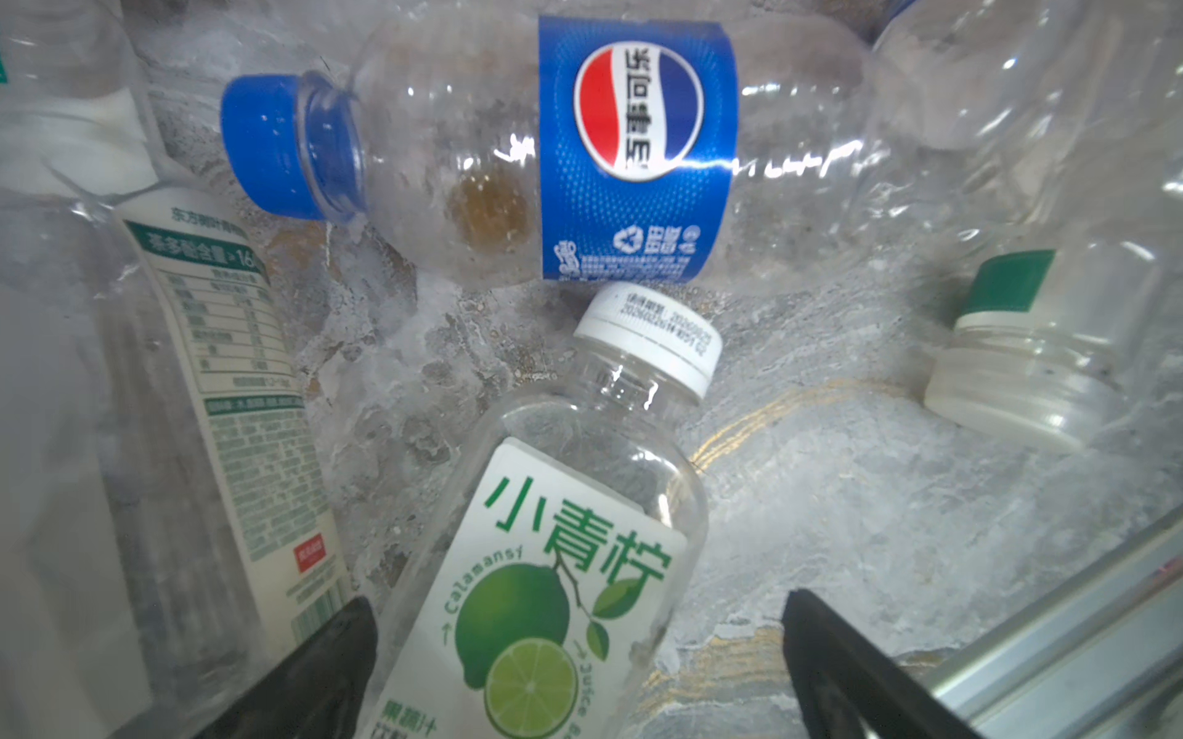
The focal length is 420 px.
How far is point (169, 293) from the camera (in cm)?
9.5
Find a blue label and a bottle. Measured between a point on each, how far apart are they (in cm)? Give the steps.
Blue label: at (638, 88), depth: about 8.4 cm
Bottle: at (589, 149), depth: about 8.6 cm
Difference in the image plane: about 1.5 cm
Depth difference = 8.6 - 8.4 = 0.2 cm
Distance = sqrt(difference in the image plane^2 + depth difference^2) = sqrt(1.5^2 + 0.2^2) = 1.5 cm
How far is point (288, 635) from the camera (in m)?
0.10
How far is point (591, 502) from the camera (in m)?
0.09
